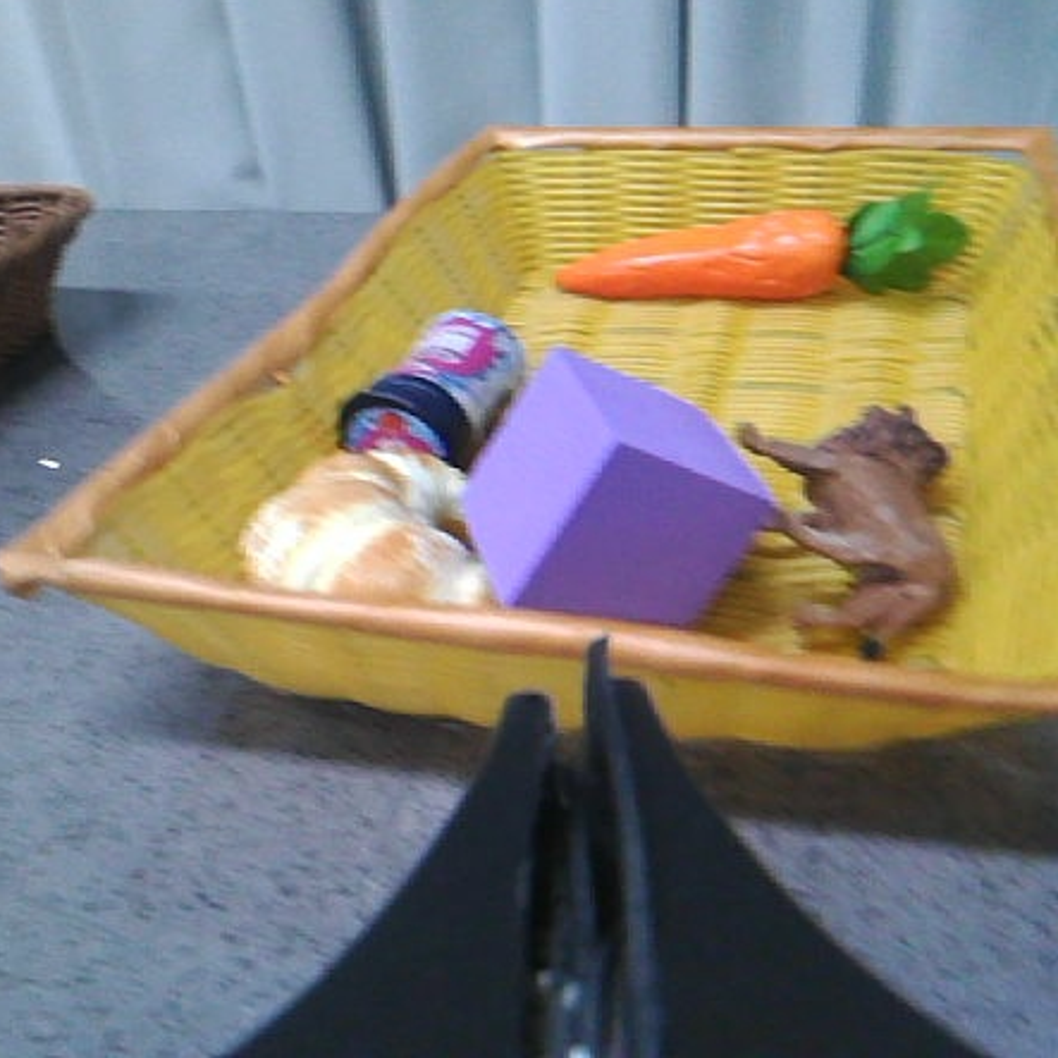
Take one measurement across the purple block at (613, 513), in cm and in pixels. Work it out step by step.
True size ≈ 8.1 cm
Edges: (494, 435), (723, 584)
Size in pixels = √((723 - 494)² + (584 - 435)²) = 273 px
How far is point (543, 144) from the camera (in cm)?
59.9
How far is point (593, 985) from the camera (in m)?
0.10
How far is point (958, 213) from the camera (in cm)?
56.1
